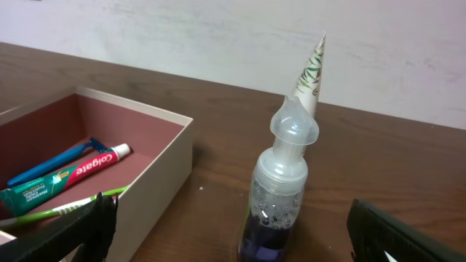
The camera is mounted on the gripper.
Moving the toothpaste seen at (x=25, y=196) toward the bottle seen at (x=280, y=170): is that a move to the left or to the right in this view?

right

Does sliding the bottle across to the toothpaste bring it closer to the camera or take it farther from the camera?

farther

